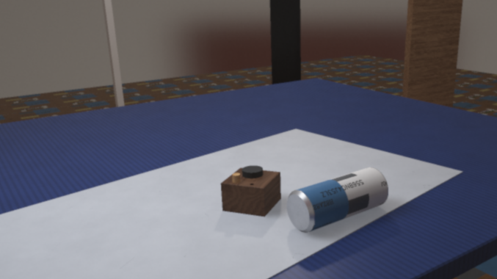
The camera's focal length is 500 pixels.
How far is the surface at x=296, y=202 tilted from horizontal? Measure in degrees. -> 90
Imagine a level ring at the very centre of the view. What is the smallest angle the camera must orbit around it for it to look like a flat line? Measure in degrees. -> 17
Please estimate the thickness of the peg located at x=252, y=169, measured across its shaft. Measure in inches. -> 1
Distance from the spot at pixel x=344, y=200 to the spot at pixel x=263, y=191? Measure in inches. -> 4
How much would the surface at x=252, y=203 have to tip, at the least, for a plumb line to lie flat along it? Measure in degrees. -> 0
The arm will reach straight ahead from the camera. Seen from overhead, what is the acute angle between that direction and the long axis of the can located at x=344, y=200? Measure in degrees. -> 58
